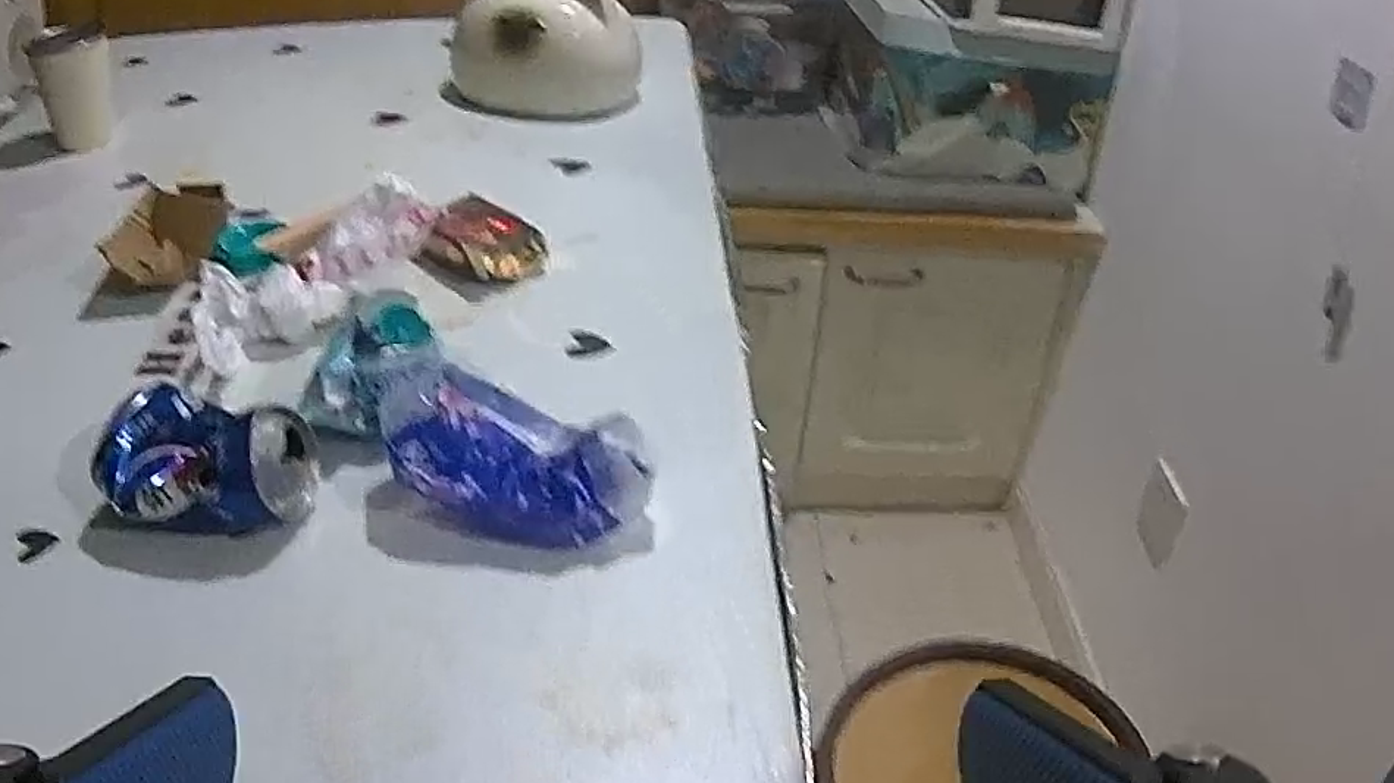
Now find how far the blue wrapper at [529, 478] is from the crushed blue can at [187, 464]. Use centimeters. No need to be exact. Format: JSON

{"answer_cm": 16}

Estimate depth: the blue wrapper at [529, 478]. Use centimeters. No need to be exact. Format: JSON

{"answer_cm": 51}

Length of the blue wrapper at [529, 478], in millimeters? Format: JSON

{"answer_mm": 126}

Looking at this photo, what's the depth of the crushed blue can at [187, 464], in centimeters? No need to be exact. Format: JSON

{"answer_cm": 48}

